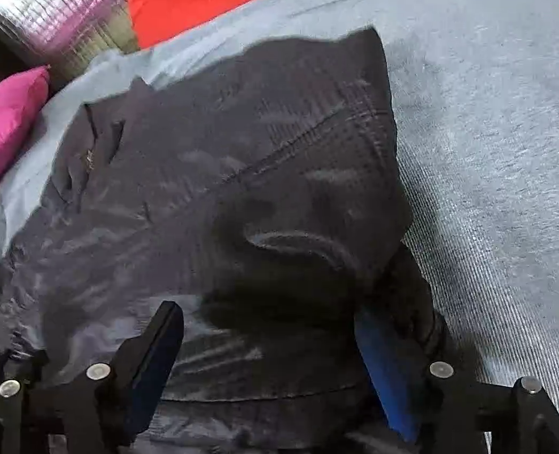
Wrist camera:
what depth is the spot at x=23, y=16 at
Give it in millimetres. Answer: Close to 509 millimetres.
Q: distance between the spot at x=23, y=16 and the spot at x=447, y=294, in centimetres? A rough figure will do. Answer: 98 centimetres
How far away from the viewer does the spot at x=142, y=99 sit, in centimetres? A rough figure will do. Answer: It's 31 centimetres away.
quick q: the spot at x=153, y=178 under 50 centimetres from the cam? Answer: yep
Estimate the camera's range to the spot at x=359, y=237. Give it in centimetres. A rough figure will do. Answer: Its depth is about 12 centimetres.
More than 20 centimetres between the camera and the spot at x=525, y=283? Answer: nope
